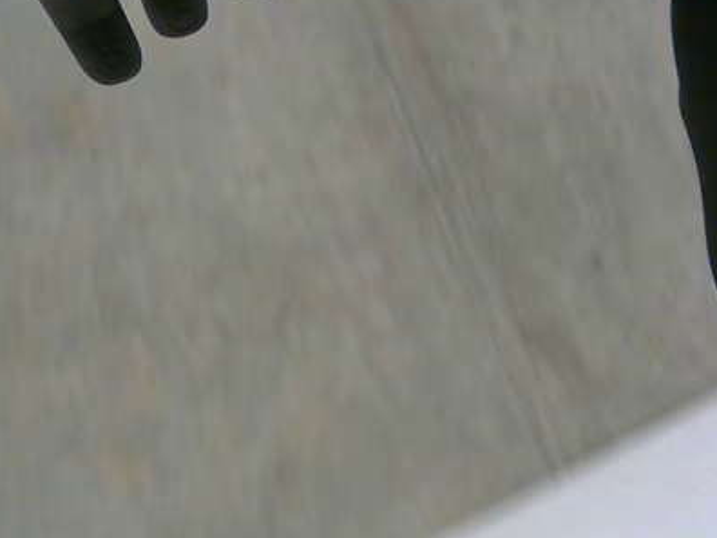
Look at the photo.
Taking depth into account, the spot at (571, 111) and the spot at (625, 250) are 12.8 centimeters apart.
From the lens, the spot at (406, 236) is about 56.8 centimeters away.
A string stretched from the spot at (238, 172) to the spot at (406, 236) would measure 14.1 centimeters.
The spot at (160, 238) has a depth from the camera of 53.8 centimeters.
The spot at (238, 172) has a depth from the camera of 55.0 centimeters.
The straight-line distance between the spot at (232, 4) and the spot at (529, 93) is 25.4 centimeters.
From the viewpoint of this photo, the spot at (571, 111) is 59.8 centimeters away.
